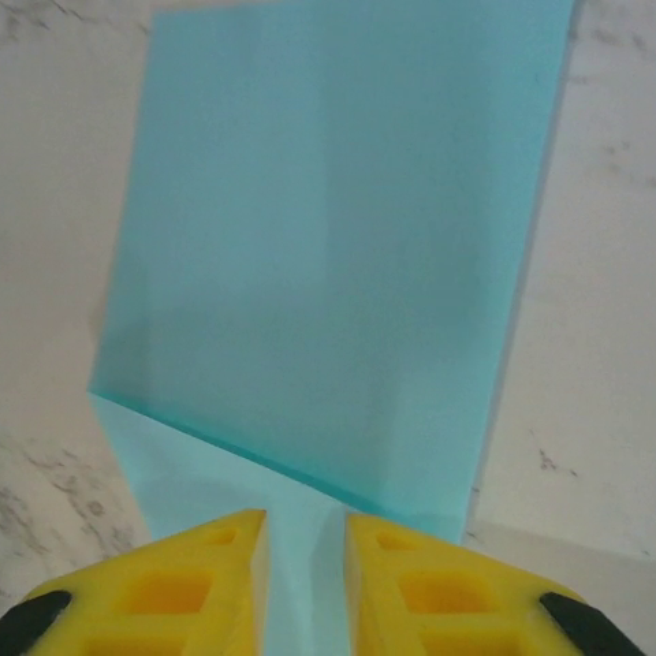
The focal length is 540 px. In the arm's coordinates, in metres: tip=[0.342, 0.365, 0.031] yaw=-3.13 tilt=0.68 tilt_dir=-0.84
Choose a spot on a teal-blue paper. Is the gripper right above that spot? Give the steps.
Teal-blue paper: at (336, 160)
Going straight down, the gripper lands at: (348, 516)
Error right in the image ≈ -0.001 m
Error up in the image ≈ 0.073 m
Image right, in the arm's axes = (cos(yaw), sin(yaw)) = (cos(-3.13), sin(-3.13)) = (-1.000, -0.012)
Image up, in the arm's axes = (-sin(yaw), cos(yaw)) = (0.012, -1.000)
Move = error right · image right + error up · image up = -0.001 · (-1.000, -0.012) + 0.073 · (0.012, -1.000) = (0.002, -0.073) m
New position = tip + move = (0.342, 0.365) + (0.002, -0.073) = (0.344, 0.292) m
Distance to move = √(0.002² + (-0.073)²) = 0.073 m
Lined up (within 0.02 m)? 0.073 ≥ 0.02, so no
